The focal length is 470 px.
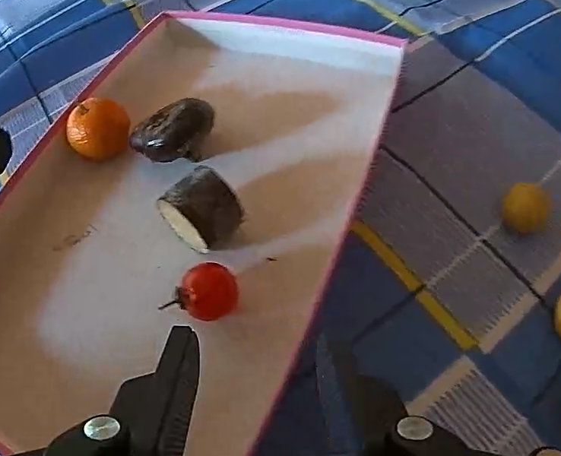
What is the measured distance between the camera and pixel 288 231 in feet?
0.778

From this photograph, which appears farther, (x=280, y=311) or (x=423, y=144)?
(x=423, y=144)

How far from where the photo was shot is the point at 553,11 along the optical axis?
342 millimetres

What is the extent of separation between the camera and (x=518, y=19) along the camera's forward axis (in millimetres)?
334

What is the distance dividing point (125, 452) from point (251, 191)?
0.627 feet

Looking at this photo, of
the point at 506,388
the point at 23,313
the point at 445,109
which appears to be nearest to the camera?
the point at 506,388

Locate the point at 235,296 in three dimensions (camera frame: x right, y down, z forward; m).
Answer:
(-0.020, 0.030, 0.203)

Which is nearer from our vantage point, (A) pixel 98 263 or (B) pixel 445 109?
(A) pixel 98 263

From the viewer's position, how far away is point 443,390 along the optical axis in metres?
0.189

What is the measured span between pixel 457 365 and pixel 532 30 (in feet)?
0.948

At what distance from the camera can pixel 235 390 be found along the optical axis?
0.194 meters

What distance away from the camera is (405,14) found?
1.121ft

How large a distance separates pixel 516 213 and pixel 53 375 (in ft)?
0.807

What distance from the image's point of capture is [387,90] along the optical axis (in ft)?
0.940

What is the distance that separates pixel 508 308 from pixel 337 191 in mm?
108

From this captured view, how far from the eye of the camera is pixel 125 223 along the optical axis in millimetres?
250

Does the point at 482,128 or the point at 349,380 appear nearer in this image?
the point at 349,380

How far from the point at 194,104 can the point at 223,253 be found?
86 mm

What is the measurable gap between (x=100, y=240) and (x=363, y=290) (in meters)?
0.143

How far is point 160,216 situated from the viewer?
0.822ft

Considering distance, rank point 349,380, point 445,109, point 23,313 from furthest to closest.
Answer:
point 445,109
point 23,313
point 349,380

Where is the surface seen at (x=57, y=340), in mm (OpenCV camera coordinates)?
(-112, 58, 213)

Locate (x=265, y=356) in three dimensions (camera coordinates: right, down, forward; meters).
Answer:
(-0.006, 0.057, 0.201)
